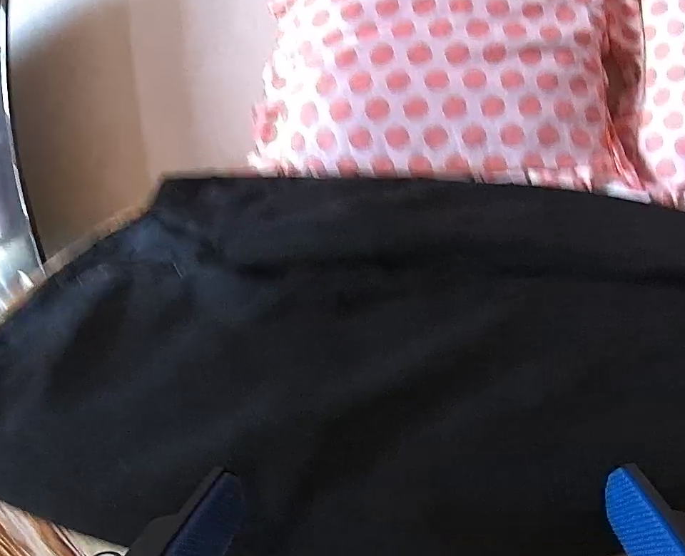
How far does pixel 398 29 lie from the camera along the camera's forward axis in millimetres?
468

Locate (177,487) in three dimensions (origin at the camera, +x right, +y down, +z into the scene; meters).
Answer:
(-0.058, 0.066, 0.127)

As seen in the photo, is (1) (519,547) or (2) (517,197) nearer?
(1) (519,547)

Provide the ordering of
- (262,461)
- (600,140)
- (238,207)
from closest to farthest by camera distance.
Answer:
(262,461) → (238,207) → (600,140)

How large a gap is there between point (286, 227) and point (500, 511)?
0.793 ft

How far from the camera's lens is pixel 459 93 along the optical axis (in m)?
0.46

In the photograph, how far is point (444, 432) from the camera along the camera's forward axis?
143 mm

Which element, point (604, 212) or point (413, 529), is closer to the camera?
point (413, 529)

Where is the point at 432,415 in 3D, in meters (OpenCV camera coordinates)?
(0.032, 0.050, 0.152)

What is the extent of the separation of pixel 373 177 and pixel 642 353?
1.095 feet

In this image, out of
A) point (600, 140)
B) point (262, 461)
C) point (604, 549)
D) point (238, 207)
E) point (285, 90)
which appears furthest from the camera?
point (285, 90)

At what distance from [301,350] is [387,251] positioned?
10.2cm

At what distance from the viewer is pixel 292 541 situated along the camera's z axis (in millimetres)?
112

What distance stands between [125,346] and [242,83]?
21.48 inches

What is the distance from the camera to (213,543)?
0.09 metres

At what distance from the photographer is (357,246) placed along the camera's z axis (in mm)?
278

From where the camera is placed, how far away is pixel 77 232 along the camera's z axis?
81.1 cm

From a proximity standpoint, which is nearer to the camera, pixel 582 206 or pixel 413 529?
pixel 413 529

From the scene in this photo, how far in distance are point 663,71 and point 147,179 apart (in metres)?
0.82

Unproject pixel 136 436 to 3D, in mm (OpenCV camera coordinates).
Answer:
(-83, 57, 151)

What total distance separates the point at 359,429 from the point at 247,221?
0.23 meters

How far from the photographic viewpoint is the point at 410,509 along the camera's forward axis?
0.12 metres

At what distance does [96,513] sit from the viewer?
118 mm
